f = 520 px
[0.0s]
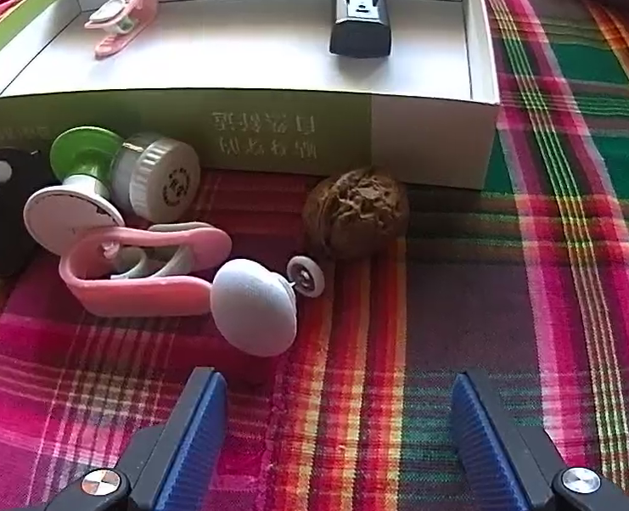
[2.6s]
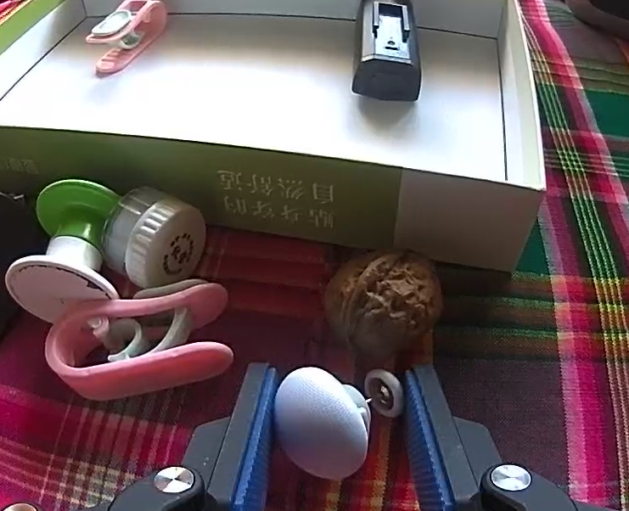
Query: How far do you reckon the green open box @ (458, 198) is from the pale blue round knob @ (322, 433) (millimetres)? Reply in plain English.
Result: About 69 millimetres.
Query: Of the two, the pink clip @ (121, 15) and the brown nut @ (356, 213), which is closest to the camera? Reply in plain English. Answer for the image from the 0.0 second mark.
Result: The brown nut, I think.
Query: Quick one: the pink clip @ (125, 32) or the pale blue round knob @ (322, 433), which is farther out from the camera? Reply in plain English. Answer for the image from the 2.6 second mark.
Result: The pink clip is farther.
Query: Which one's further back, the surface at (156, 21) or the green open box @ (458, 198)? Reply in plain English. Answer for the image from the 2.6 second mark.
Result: The surface at (156, 21), by depth.
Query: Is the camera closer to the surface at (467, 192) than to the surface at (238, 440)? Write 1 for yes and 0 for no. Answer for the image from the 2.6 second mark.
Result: 0
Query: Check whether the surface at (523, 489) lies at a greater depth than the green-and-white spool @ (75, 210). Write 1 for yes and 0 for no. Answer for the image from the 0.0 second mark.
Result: 0
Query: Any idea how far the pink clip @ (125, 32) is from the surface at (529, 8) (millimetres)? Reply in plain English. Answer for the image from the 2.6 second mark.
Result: That's roughly 219 millimetres.
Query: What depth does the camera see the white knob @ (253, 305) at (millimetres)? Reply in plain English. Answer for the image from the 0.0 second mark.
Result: Roughly 121 millimetres.
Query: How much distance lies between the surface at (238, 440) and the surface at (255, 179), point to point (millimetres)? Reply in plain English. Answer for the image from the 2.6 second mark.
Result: Estimated: 76 millimetres.
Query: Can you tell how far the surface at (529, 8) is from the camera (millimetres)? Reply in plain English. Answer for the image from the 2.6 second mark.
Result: That's 259 millimetres.
